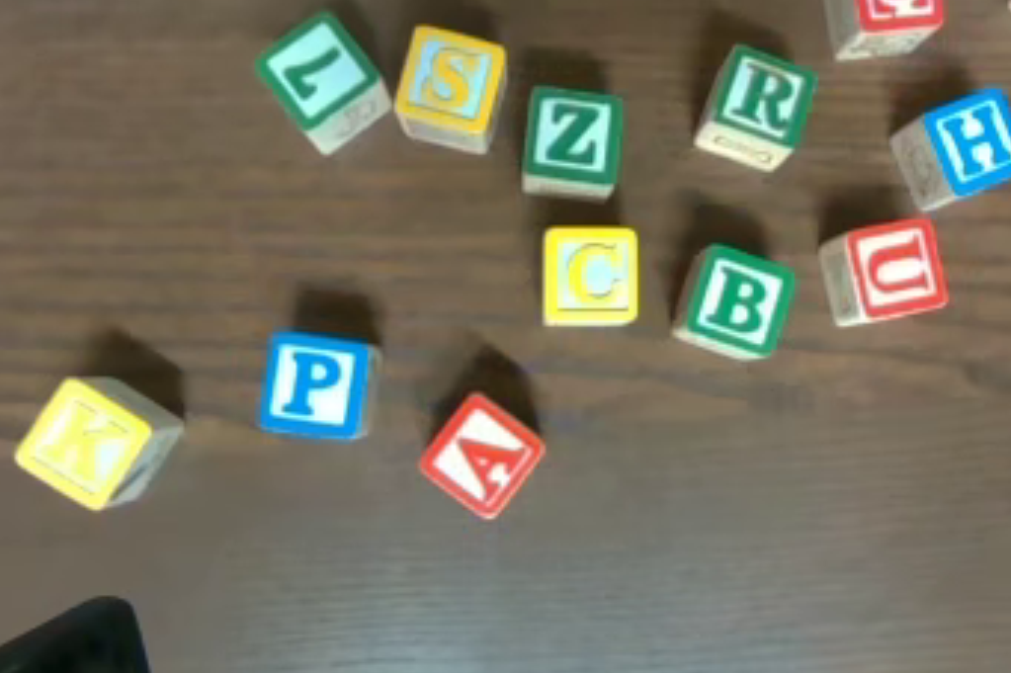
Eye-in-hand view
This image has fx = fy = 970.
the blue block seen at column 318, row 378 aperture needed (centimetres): 3.3
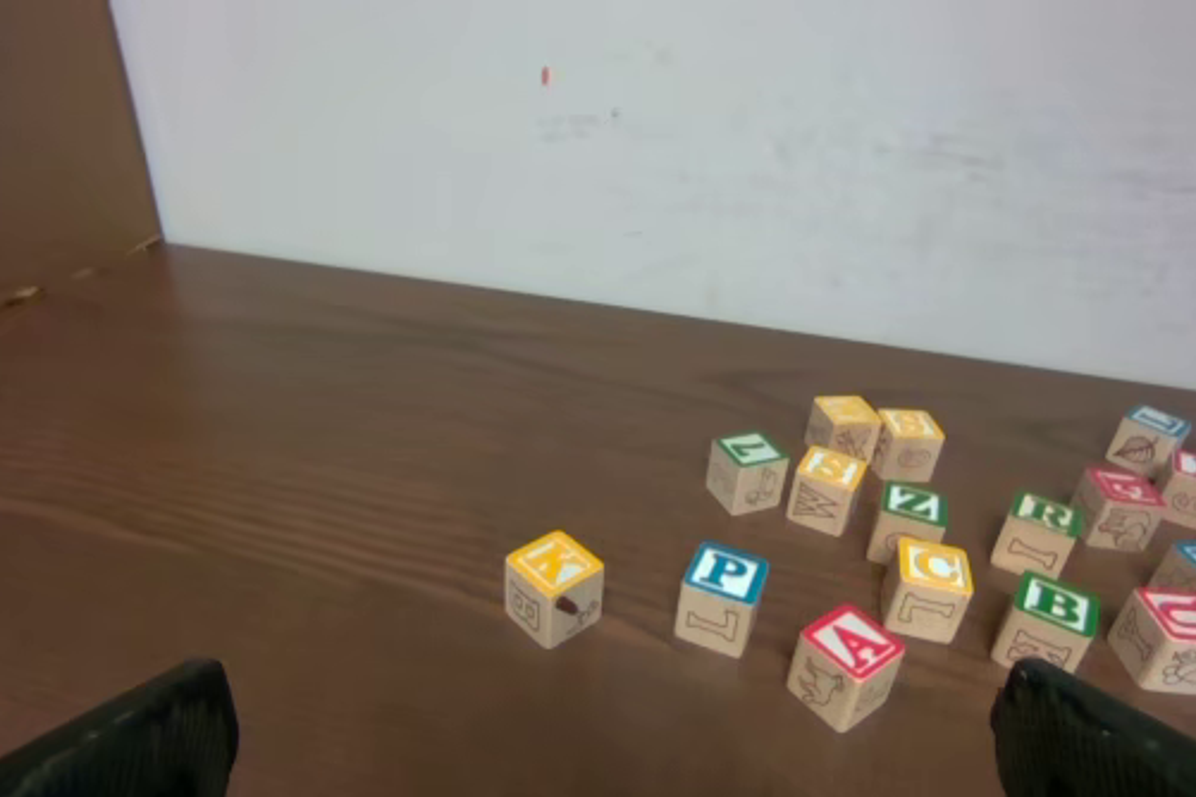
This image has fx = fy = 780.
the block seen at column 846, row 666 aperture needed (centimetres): 3.9
